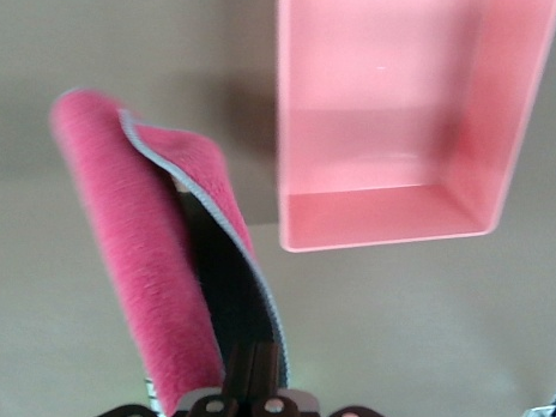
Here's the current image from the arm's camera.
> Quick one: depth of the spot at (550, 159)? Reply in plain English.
The depth at the spot at (550, 159) is 59.3 centimetres.
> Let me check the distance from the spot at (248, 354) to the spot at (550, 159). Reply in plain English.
Going straight from the spot at (248, 354) to the spot at (550, 159) covers 58.5 centimetres.
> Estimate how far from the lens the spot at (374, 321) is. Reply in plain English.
Seen from the camera, the spot at (374, 321) lies at a depth of 70.8 centimetres.
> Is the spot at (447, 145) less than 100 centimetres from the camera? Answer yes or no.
yes
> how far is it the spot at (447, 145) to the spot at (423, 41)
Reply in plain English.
The spot at (447, 145) and the spot at (423, 41) sit about 13.5 centimetres from each other.
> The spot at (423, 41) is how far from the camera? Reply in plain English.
The estimated depth of the spot at (423, 41) from the camera is 48.6 centimetres.
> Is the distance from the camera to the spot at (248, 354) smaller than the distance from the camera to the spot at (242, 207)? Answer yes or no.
yes
